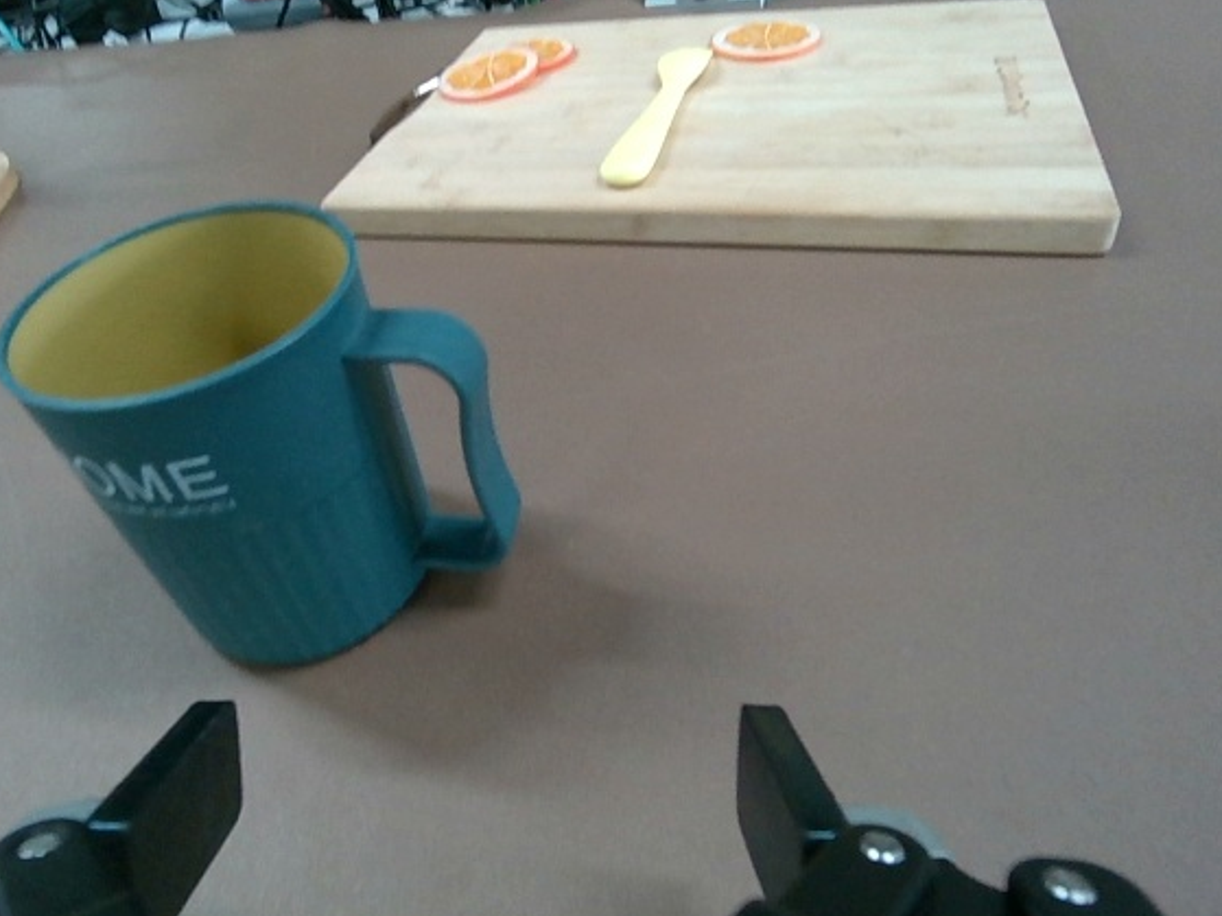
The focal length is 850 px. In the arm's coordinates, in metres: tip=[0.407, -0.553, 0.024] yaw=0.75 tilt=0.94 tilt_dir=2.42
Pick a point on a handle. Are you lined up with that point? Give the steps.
Handle: pixel (436, 342)
Where the gripper would land if lowered straight down: (518, 829)
Offset right in the picture ≈ -0.005 m
Offset up in the picture ≈ 0.071 m
Picture right, in the arm's axes = (cos(yaw), sin(yaw)) = (cos(0.75), sin(0.75)) = (0.732, 0.682)
Picture up, in the arm's axes = (-sin(yaw), cos(yaw)) = (-0.682, 0.732)
Move = offset right × picture right + offset up × picture up = -0.005 × (0.732, 0.682) + 0.071 × (-0.682, 0.732) = (-0.052, 0.049) m
New position = tip + move = (0.407, -0.553) + (-0.052, 0.049) = (0.355, -0.504) m
Distance to move = √((-0.052)² + 0.049²) = 0.071 m
Lined up (within 0.02 m)? 0.071 ≥ 0.02, so no
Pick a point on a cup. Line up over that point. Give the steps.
Cup: pixel (197, 335)
Where the gripper would land if lowered straight down: (518, 829)
Offset right in the picture ≈ -0.081 m
Offset up in the picture ≈ 0.115 m
Picture right, in the arm's axes = (cos(yaw), sin(yaw)) = (cos(0.75), sin(0.75)) = (0.732, 0.682)
Picture up, in the arm's axes = (-sin(yaw), cos(yaw)) = (-0.682, 0.732)
Move = offset right × picture right + offset up × picture up = -0.081 × (0.732, 0.682) + 0.115 × (-0.682, 0.732) = (-0.138, 0.029) m
New position = tip + move = (0.407, -0.553) + (-0.138, 0.029) = (0.269, -0.524) m
Distance to move = √((-0.138)² + 0.029²) = 0.141 m
Lined up before the move (within 0.02 m)? 0.141 ≥ 0.02, so no
